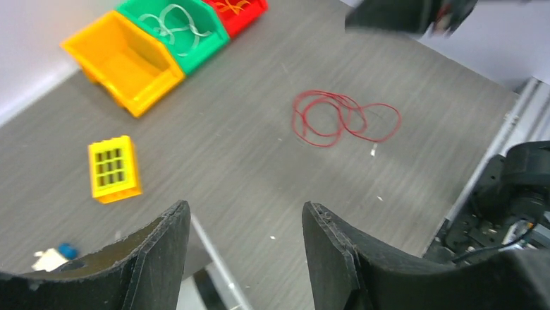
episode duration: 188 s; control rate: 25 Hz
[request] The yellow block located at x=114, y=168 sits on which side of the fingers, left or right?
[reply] left
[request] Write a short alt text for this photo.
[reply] Two black gripper fingers over a grey table with a looped red cord, a yellow block and colourful bins.
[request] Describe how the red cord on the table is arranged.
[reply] It is lying in loose, overlapping loops.
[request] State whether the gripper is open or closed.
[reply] The gripper is open, with a clear gap between its two black fingers.
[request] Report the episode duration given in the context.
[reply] 188 s
